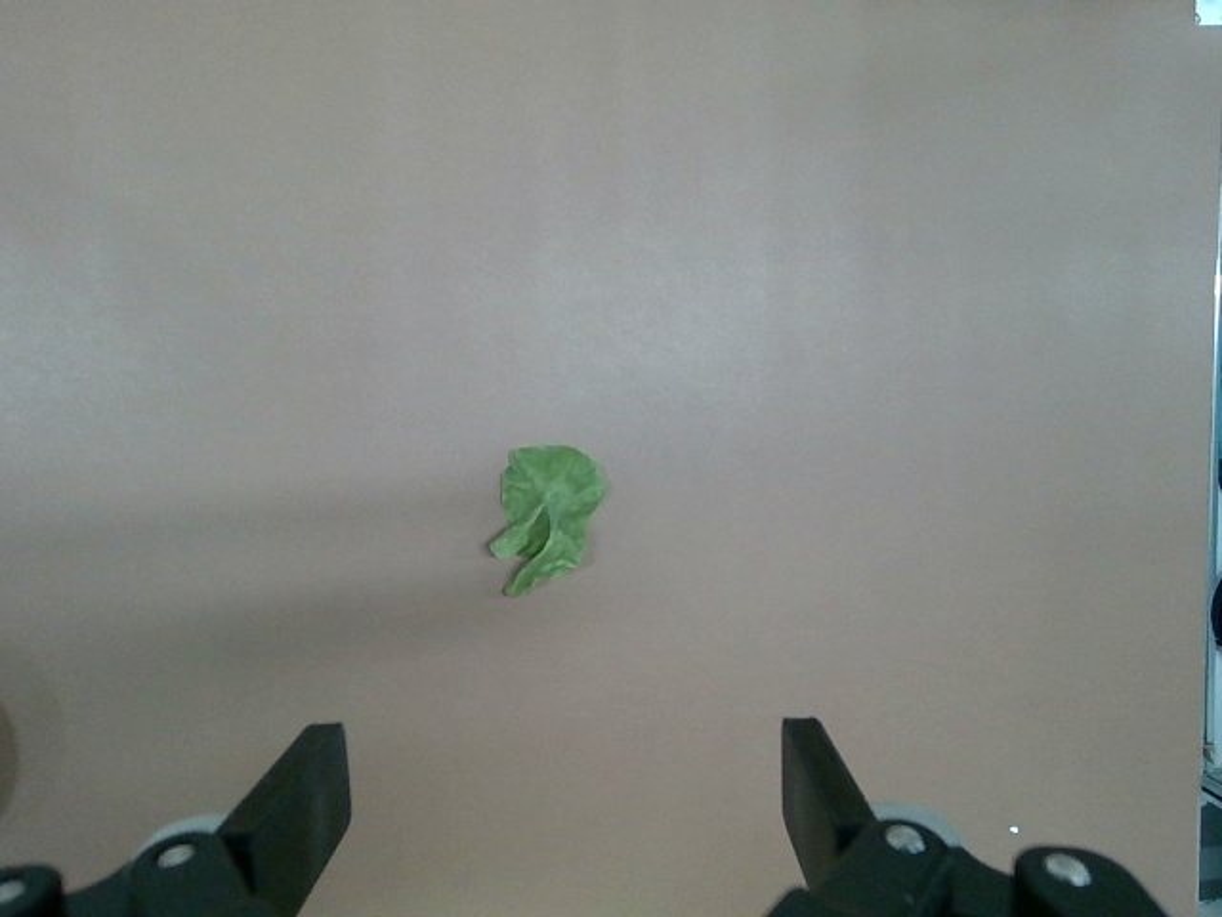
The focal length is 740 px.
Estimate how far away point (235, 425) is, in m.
0.610
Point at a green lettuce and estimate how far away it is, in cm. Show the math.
Pixel: (554, 486)
Edges: (538, 584), (559, 446)
Size in the image = √((559 - 538)² + (584 - 446)²) = 140 px
Physical size ≈ 12.1 cm
Depth = focal length · physical size / size in the image = 740 · 12.1 / 140 = 64.0 cm
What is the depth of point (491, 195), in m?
0.610
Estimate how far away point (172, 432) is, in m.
0.606
